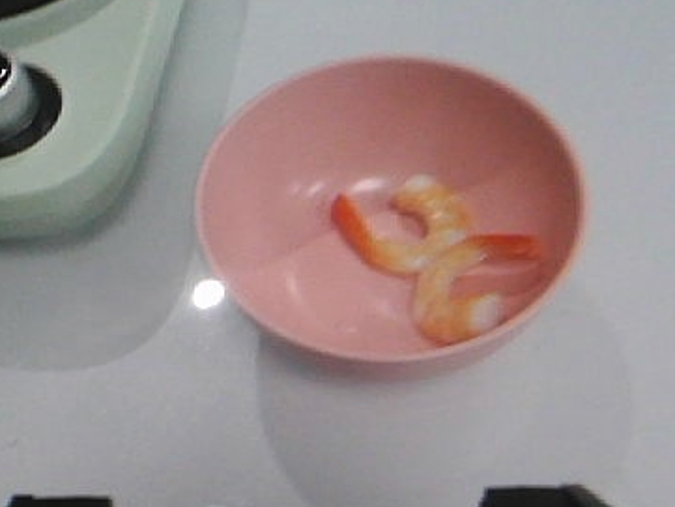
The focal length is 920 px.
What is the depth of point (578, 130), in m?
0.385
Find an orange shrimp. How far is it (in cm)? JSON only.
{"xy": [421, 199], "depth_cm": 34.7}
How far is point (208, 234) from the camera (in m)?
0.305
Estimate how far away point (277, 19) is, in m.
0.438
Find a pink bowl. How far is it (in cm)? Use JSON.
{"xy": [350, 128], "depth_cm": 34.8}
